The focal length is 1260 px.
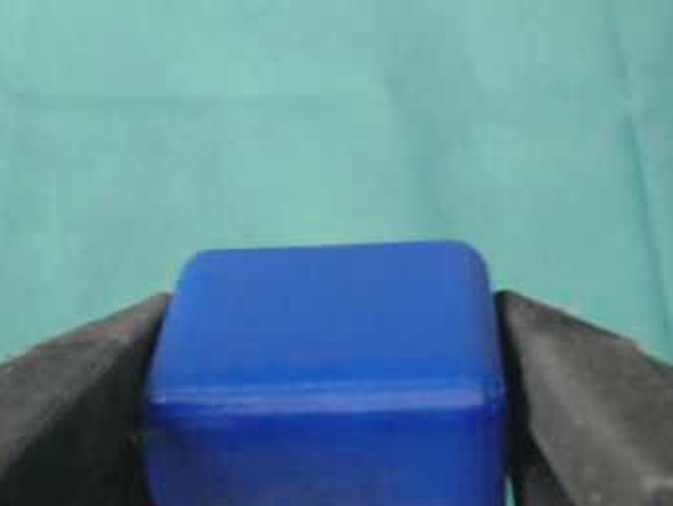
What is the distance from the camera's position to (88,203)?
0.441 meters

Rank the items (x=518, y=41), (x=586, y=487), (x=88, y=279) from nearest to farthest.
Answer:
(x=586, y=487) → (x=88, y=279) → (x=518, y=41)

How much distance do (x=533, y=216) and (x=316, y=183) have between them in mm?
79

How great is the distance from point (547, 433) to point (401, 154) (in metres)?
0.340

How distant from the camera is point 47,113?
0.455 metres

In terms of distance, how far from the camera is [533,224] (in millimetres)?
453

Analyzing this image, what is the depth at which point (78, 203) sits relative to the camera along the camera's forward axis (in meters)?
0.441

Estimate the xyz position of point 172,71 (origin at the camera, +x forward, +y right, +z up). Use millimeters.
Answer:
(468, -61, 67)

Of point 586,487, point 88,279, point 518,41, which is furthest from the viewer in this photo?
point 518,41

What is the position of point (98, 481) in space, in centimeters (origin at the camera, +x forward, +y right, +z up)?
(11.9, -2.3, -2.2)

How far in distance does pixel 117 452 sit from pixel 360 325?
28 mm

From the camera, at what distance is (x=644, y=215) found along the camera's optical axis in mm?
457

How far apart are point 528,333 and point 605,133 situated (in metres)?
0.349

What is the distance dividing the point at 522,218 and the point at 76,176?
0.159m

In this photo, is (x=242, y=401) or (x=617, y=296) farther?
(x=617, y=296)

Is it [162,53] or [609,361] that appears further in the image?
[162,53]

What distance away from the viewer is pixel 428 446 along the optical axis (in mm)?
123

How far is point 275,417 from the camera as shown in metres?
0.122

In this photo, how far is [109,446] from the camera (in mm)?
118

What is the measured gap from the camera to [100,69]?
1.527ft

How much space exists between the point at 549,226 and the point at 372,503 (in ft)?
1.105

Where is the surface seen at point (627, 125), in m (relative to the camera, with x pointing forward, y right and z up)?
(0.473, 0.109, 0.048)

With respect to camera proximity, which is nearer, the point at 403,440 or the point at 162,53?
the point at 403,440
